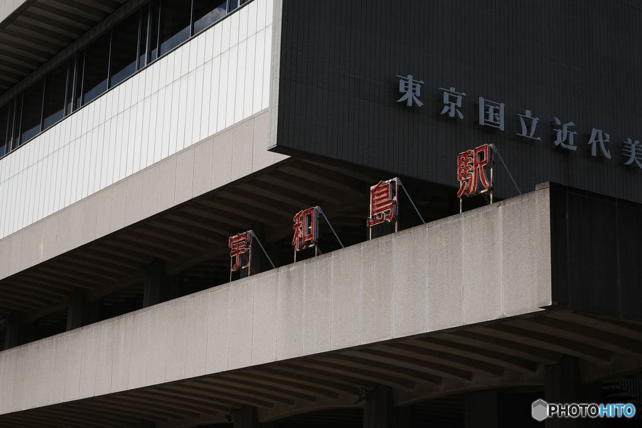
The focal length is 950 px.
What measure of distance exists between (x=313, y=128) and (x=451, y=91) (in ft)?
11.9

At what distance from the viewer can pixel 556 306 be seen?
12.8 meters

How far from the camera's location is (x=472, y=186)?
16.1 metres

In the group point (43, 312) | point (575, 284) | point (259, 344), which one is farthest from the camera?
point (43, 312)

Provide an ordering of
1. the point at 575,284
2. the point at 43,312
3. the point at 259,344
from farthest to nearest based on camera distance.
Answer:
the point at 43,312, the point at 259,344, the point at 575,284

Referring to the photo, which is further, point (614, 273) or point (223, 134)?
point (223, 134)

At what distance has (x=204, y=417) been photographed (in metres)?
25.1

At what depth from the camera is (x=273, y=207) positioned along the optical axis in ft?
73.7

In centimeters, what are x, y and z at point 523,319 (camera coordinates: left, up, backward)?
(-296, -154, -1379)

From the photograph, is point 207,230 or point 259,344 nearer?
point 259,344

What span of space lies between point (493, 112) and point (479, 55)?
1.39 meters

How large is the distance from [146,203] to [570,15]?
37.7 ft

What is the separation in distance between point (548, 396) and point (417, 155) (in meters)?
6.51

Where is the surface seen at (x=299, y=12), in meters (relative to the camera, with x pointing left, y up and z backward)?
(0.43, 4.17, -19.58)

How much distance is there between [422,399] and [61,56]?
17.0 m

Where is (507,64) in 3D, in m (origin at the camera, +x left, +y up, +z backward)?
(-4.32, 3.46, -21.91)

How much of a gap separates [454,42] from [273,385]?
861cm

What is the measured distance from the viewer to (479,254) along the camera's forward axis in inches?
556

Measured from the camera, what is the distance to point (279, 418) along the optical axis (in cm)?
2258

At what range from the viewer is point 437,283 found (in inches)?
582

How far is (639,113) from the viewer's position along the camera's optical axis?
23.8 m

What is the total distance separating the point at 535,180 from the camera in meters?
21.5

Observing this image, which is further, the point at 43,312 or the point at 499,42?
the point at 43,312
